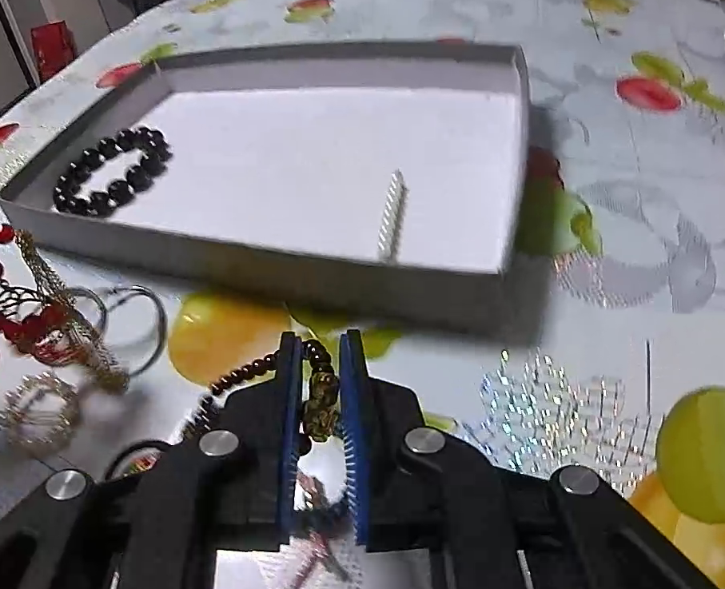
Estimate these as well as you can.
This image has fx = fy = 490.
Q1. Where along the depth axis is the tablecloth seen at 681,280, counting from the camera? Reply in plain English.
A1. 190mm from the camera.

Q2. i need the depth for the grey tray seen at 288,268
Reply in plain English.
A2. Close to 190mm.

Q3. pixel 161,423 or pixel 575,228 nearer to camera
Reply in plain English.
A3. Pixel 161,423 is closer.

Q4. What's the depth to pixel 503,100? Reply in plain English.
A4. Around 291mm.

